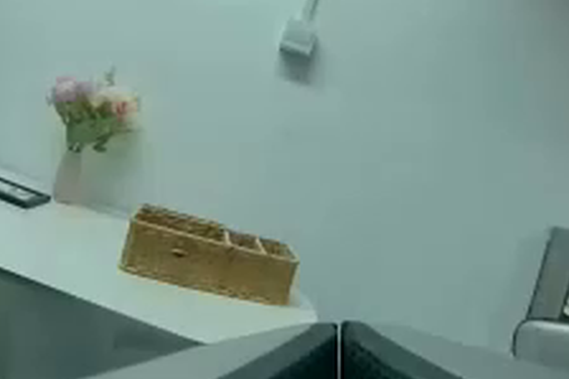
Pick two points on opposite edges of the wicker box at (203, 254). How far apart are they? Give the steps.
Actual span: about 31.4 cm
Opposite edges: (128, 236), (296, 278)
Span in pixels = sqrt((296 - 128)^2 + (278 - 236)^2) = 173 px
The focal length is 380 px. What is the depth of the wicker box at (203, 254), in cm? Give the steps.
Distance = focal length * actual span / span in pixels = 380 * 31.4 / 173 = 69.0 cm
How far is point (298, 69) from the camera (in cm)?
110.6
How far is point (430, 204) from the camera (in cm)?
118.1
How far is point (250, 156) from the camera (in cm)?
106.0
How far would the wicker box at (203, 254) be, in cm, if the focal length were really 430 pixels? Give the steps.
Distance = focal length * actual span / span in pixels = 430 * 31.4 / 173 = 78.0 cm
